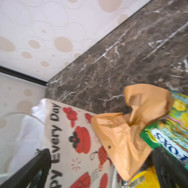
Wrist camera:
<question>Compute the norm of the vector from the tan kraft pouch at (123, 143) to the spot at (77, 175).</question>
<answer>Around 12.3 centimetres.</answer>
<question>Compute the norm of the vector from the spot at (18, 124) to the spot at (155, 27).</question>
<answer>Around 92.8 centimetres.</answer>
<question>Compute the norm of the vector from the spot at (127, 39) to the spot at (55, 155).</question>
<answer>Around 44.9 centimetres.</answer>
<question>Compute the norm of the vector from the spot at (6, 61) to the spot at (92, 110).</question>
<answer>Around 67.2 centimetres.</answer>
